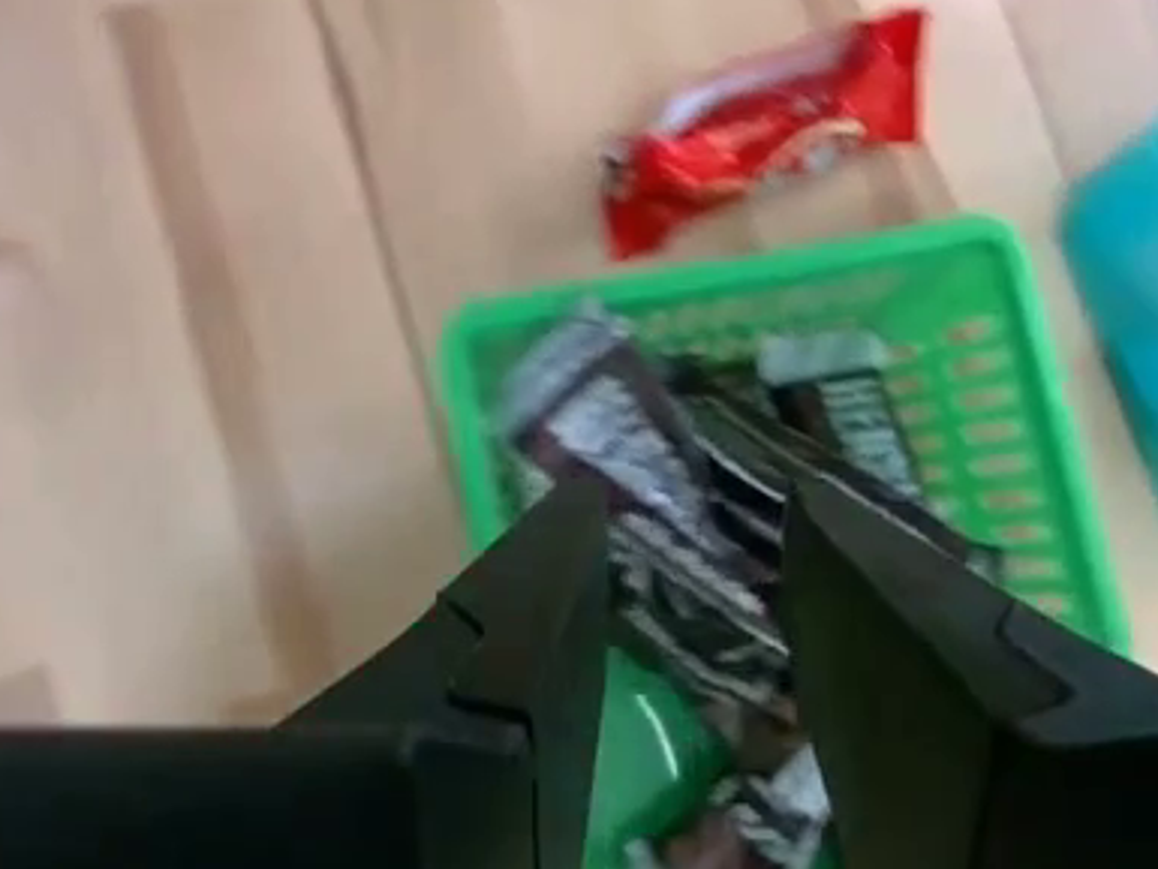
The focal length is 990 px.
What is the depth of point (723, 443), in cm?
18.7
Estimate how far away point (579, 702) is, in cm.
7.9
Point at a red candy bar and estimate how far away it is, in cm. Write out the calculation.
Location: (759, 127)
Edge pixels: (604, 195), (917, 63)
Apparent size = √((917 − 604)² + (195 − 63)²) = 340 px
Real size ≈ 8.2 cm
Distance from the camera = focal length × real size ÷ apparent size = 990 × 8.2 ÷ 340 = 23.9 cm
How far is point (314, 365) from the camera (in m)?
0.215
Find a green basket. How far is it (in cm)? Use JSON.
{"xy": [933, 284], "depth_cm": 20.2}
